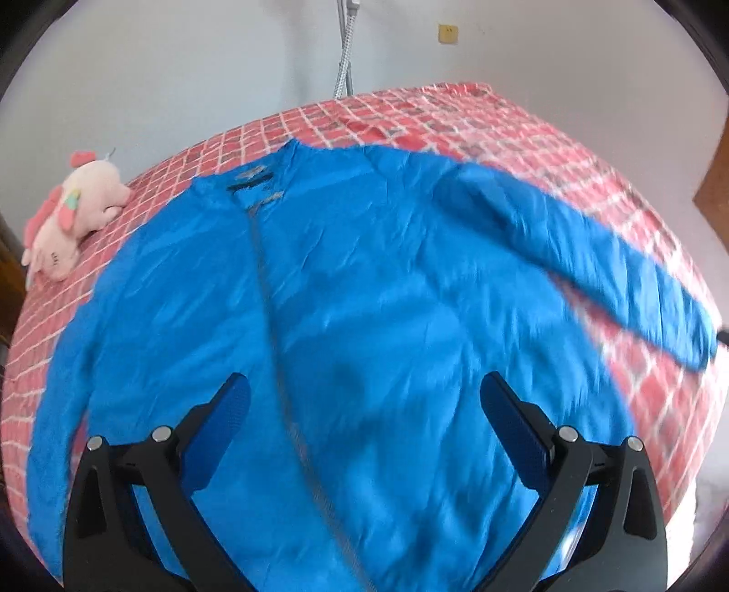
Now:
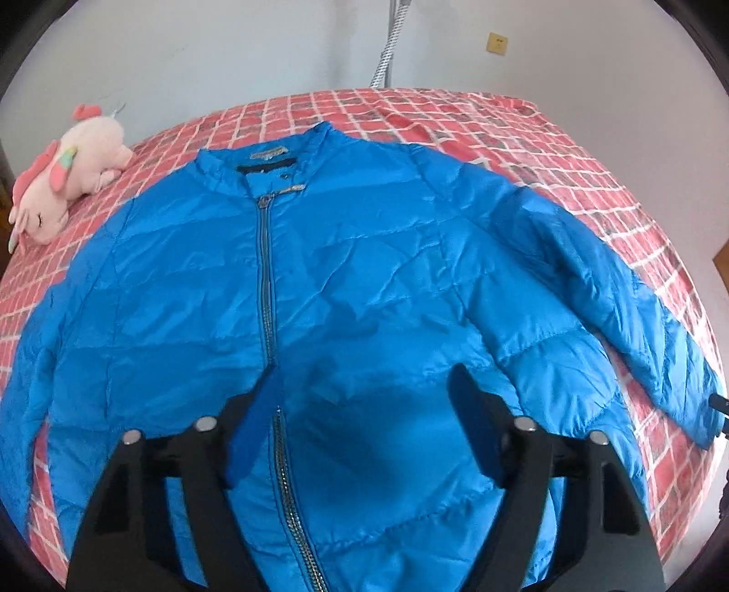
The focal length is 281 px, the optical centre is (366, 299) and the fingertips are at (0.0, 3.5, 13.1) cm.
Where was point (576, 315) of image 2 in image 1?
[516, 254]
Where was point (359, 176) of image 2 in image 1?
[325, 178]
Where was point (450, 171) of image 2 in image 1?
[399, 161]
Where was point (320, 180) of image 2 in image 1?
[295, 186]
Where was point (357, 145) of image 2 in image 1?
[321, 154]
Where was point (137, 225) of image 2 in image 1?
[151, 244]
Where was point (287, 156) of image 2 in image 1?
[266, 172]
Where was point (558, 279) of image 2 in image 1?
[496, 227]
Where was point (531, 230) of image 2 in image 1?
[465, 193]
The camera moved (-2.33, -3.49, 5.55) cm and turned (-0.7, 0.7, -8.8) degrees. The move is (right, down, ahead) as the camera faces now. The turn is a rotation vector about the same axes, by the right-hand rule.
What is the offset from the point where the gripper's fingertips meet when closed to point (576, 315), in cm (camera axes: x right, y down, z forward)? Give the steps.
In image 1: (516, 254)
Lens distortion: too large to triangulate
Depth ≈ 16.9 cm
Right of the camera ≈ 15.9 cm
Down from the camera ≈ 1.2 cm
Offset = (right, down, depth) − fingertips = (15.9, 1.2, 16.9) − (0.0, 3.5, 13.1) = (15.9, -2.3, 3.8) cm
Between the fingers? no
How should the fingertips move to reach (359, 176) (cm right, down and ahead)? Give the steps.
In image 1: (325, 178)
Lens distortion: too large to triangulate
Depth ≈ 24.8 cm
Right of the camera ≈ -0.7 cm
Down from the camera ≈ -11.6 cm
Offset = (right, down, depth) − fingertips = (-0.7, -11.6, 24.8) − (0.0, 3.5, 13.1) = (-0.7, -15.1, 11.7) cm
Between the fingers? no
